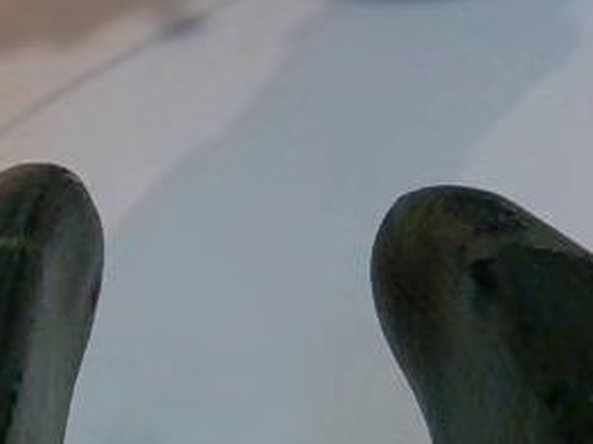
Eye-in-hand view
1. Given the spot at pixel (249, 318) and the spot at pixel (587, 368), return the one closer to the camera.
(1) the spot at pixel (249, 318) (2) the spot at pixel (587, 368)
(2) the spot at pixel (587, 368)
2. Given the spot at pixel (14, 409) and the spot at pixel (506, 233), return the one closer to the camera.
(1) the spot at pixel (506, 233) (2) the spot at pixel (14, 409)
(2) the spot at pixel (14, 409)
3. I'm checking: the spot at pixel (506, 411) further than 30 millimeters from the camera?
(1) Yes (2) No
(1) Yes
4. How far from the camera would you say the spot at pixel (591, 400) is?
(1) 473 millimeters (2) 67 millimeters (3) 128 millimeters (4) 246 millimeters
(2) 67 millimeters
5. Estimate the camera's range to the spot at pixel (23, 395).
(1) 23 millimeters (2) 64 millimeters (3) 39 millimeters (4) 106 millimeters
(2) 64 millimeters
